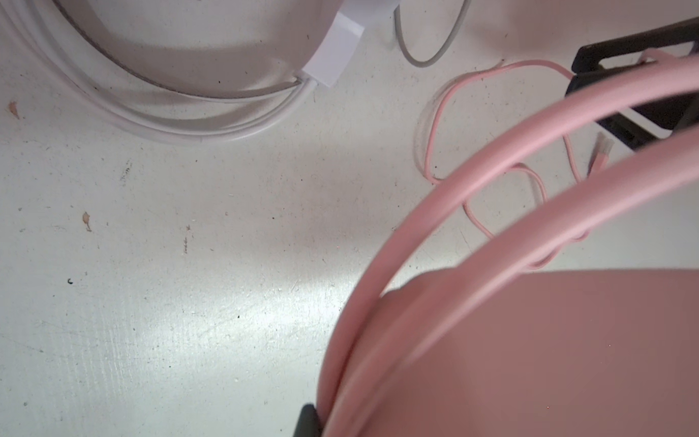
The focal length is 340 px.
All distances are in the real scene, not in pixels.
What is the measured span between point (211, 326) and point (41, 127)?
0.490 ft

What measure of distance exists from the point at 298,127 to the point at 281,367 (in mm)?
172

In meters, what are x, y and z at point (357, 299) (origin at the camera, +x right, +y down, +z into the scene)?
(0.002, 0.017, 0.075)

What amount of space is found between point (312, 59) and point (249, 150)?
7.5 cm

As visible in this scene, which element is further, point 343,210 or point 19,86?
point 343,210

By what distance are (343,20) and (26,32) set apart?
6.55 inches

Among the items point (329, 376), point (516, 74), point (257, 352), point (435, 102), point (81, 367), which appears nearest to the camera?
point (329, 376)

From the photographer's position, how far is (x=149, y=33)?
195mm

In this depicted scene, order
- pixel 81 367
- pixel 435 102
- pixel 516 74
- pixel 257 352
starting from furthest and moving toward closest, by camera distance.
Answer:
pixel 516 74, pixel 435 102, pixel 257 352, pixel 81 367

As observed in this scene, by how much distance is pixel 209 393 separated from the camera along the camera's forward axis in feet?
0.783

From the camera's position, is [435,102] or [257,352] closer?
[257,352]

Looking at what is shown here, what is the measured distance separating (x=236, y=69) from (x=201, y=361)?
0.188 meters

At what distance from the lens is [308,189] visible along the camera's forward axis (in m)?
0.253

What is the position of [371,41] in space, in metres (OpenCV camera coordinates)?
(0.015, -0.122, 0.260)

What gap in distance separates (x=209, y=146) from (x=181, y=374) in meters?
0.149

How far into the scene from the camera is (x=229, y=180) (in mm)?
226

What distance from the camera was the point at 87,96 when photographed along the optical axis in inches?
7.27

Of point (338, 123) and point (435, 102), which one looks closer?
point (338, 123)

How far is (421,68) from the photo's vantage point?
0.932ft

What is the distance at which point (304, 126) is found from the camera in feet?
0.805

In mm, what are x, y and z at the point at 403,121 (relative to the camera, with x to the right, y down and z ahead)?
(42, -72, 283)

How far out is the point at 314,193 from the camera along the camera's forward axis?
256mm

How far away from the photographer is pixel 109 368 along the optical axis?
0.677 ft
